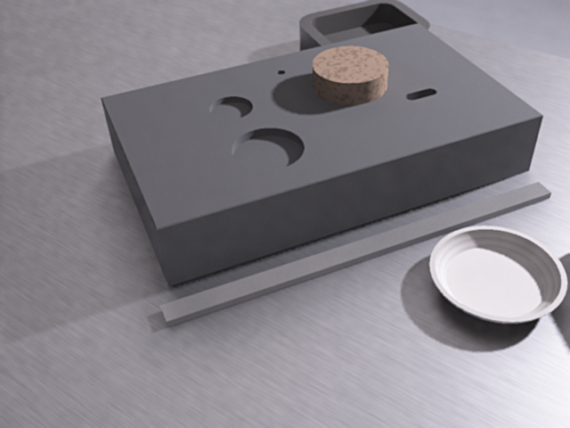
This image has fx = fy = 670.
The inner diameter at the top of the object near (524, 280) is 5 cm.
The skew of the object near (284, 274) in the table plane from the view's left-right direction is 23 degrees.
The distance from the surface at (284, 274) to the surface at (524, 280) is 10 cm.
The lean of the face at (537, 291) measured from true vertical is 90 degrees.
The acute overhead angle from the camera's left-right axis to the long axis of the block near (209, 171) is 23 degrees.
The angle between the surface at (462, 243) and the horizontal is 46 degrees.
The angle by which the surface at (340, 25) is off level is 90 degrees.
